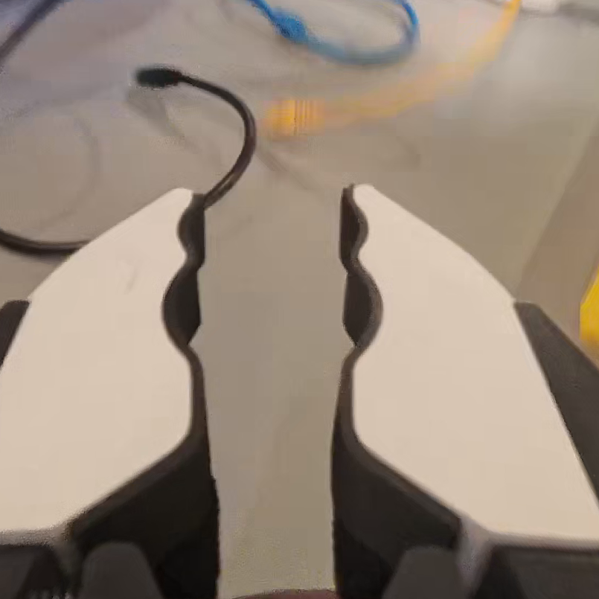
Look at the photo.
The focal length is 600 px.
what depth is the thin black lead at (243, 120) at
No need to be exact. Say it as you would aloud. three hundred forty-five millimetres
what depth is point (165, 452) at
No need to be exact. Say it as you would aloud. seventy-two millimetres
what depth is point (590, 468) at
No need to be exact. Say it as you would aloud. seventy-two millimetres
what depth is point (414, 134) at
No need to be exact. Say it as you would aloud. three hundred sixty millimetres
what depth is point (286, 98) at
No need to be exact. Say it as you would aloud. three hundred sixty-nine millimetres
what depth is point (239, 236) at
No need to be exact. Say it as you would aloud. two hundred eighty millimetres
